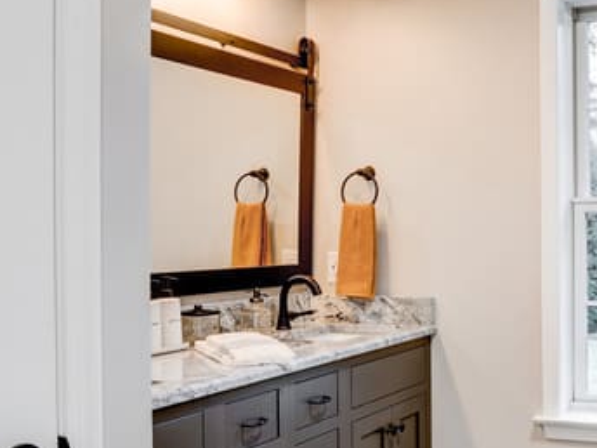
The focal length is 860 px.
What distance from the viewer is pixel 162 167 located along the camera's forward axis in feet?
9.62

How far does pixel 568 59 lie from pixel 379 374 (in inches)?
54.4

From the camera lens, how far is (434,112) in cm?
335

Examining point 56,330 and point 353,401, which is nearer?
point 56,330

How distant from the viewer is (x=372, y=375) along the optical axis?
2995 millimetres

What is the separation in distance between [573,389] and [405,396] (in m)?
0.65

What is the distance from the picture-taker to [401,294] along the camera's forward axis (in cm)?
343

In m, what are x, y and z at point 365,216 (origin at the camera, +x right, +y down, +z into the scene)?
(0.27, -0.03, 3.42)

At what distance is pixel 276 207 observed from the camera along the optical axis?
3.41 metres

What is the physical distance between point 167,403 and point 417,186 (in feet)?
5.15

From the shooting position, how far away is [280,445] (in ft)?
8.36

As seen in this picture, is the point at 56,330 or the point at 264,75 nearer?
the point at 56,330

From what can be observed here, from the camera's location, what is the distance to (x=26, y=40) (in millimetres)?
1355

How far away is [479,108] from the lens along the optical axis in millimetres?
3251

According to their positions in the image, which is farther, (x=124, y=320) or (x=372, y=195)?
(x=372, y=195)

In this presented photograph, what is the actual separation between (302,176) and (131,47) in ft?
6.80

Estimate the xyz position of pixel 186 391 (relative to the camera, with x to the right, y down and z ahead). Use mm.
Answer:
(-255, 403, 2182)

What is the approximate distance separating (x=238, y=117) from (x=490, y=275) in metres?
1.09

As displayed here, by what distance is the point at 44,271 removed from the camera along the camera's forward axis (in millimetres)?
1372

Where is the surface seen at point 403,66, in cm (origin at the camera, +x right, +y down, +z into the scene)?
(42, -62, 342)

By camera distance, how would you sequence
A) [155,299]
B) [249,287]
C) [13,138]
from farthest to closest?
[249,287], [155,299], [13,138]

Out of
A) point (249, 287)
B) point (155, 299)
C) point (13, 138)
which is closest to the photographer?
point (13, 138)

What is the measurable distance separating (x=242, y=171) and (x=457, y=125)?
2.71 feet
